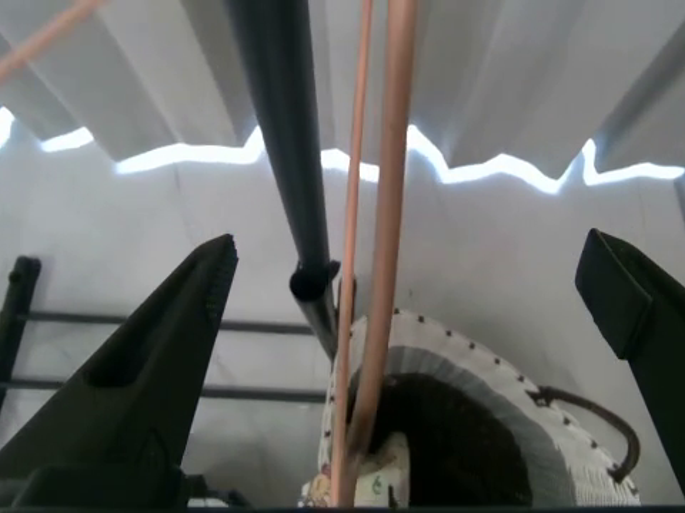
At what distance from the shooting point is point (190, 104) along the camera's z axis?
38.28 inches

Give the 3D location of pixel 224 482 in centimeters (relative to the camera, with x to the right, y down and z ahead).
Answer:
(-23.7, 45.9, 94.8)

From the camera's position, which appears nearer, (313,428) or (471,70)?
(471,70)

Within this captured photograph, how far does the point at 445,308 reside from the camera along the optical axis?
3.411 ft

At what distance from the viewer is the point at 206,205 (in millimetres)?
1108

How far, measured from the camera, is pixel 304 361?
1.01 m

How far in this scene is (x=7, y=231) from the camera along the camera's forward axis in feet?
3.58

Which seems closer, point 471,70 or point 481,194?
point 471,70

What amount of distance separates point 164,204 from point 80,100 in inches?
10.55

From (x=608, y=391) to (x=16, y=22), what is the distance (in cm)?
133.4

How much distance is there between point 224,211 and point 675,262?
1095mm

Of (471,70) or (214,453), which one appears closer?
(471,70)

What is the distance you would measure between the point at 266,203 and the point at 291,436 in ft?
1.73

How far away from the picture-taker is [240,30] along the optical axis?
12.5 centimetres

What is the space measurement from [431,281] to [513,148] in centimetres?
35.9

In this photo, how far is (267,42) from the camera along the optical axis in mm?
124

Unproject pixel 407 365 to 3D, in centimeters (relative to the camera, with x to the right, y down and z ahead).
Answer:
(11.7, 19.4, 82.0)

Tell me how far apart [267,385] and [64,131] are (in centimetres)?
75.2

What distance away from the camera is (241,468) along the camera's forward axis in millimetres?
957

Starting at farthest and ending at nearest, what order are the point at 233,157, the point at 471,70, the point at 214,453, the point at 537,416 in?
1. the point at 233,157
2. the point at 214,453
3. the point at 471,70
4. the point at 537,416

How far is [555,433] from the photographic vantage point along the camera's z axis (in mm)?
640

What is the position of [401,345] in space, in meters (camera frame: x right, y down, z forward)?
(0.092, 0.138, 0.712)

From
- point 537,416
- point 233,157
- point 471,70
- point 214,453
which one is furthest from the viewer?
point 233,157
